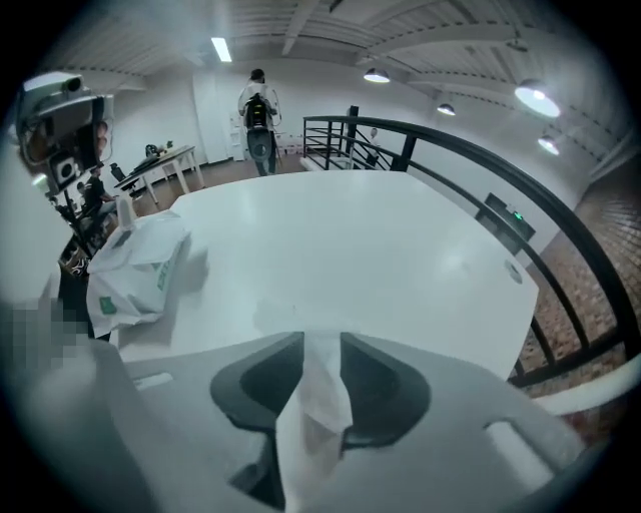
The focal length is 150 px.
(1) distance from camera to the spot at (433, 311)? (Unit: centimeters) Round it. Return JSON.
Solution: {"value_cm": 14}
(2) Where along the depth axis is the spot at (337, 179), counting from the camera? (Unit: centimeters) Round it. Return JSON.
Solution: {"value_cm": 38}
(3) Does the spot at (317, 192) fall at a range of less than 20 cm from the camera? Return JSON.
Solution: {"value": false}
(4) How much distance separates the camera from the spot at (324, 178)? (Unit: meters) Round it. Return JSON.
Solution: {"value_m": 0.39}
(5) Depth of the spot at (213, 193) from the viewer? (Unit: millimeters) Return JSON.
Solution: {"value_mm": 332}
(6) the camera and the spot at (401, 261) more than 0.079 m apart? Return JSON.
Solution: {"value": true}
